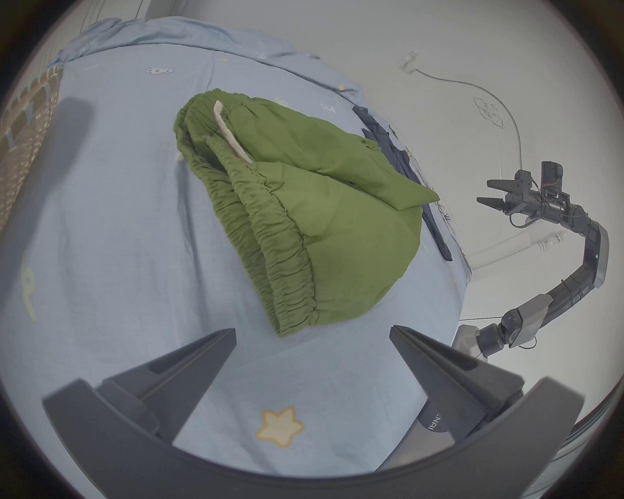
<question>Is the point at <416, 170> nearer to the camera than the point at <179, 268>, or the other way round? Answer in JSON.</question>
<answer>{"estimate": "point at <179, 268>"}</answer>
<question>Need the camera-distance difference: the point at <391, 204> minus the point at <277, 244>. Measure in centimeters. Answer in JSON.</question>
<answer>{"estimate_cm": 21.1}</answer>
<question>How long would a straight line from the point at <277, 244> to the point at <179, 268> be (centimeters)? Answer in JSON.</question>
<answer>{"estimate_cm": 6.9}</answer>
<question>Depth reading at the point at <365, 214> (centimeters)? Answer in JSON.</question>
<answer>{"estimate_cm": 14.5}</answer>
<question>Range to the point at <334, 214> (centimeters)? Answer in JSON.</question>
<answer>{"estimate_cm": 12.3}</answer>
